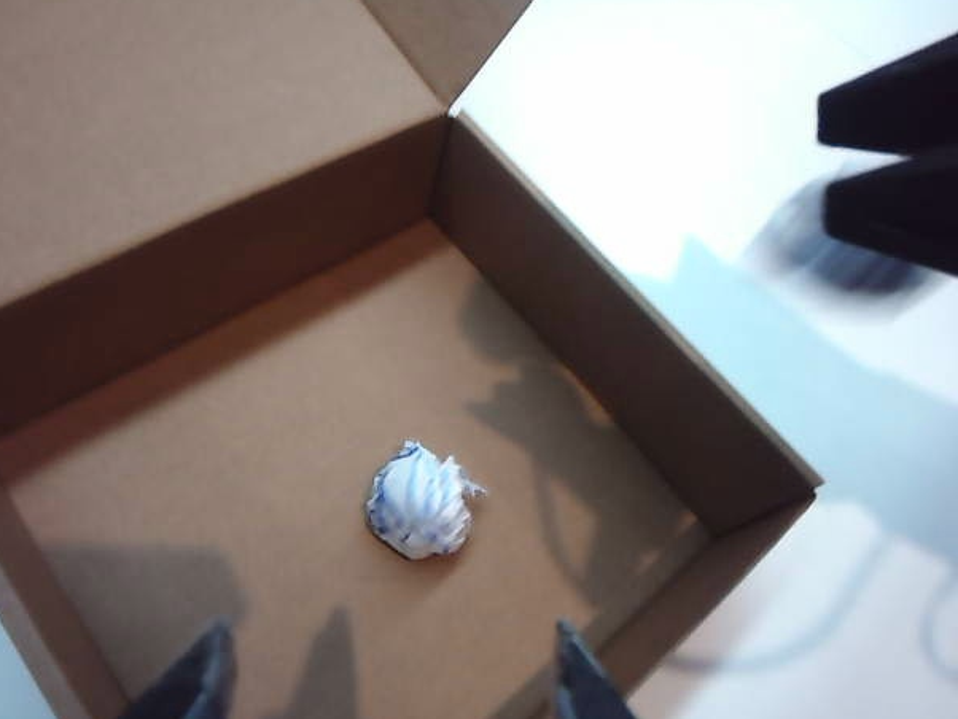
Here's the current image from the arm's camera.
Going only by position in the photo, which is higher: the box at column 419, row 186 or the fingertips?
the box at column 419, row 186
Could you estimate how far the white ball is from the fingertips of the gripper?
14.3 centimetres
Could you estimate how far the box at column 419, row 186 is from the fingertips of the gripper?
23.5 centimetres
